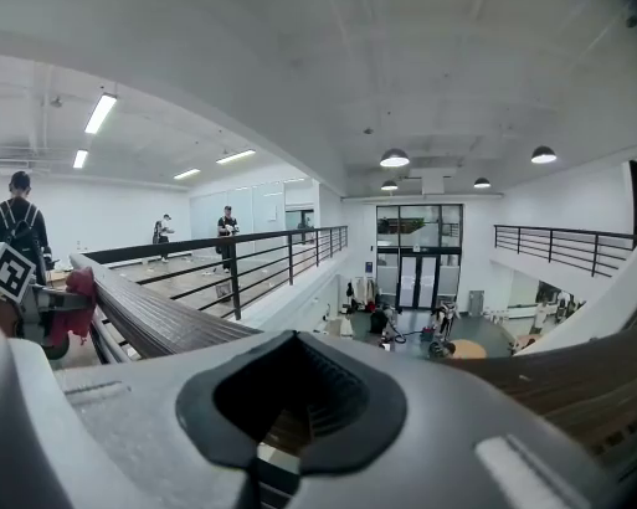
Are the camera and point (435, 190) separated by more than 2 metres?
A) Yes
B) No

A)

